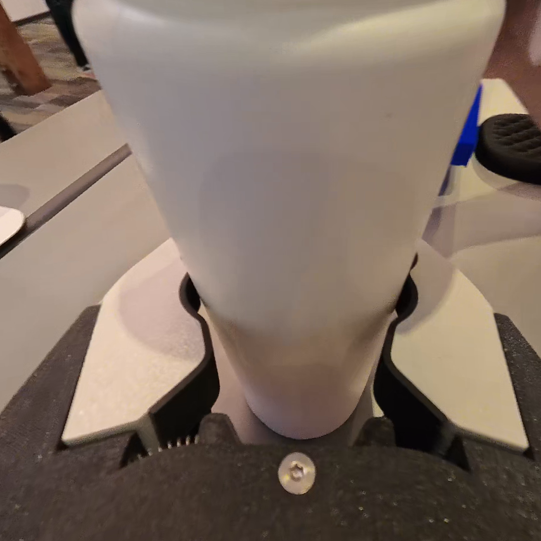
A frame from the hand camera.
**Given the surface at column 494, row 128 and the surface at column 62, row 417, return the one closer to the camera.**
The surface at column 62, row 417

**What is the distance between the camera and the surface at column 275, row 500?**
About 1.9 in

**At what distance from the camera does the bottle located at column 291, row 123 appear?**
About 1.7 in

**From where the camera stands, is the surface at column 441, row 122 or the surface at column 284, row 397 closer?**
The surface at column 441, row 122

